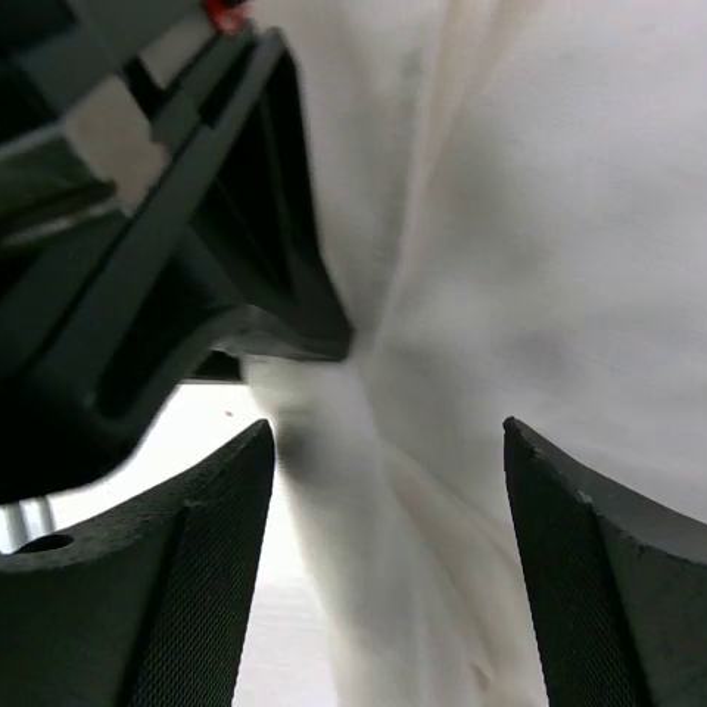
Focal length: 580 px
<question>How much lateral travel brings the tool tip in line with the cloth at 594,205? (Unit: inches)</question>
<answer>2 in to the right to line up with the cloth at 594,205.</answer>
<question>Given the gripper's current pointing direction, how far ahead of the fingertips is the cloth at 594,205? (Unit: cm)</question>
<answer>Something like 4 cm.</answer>
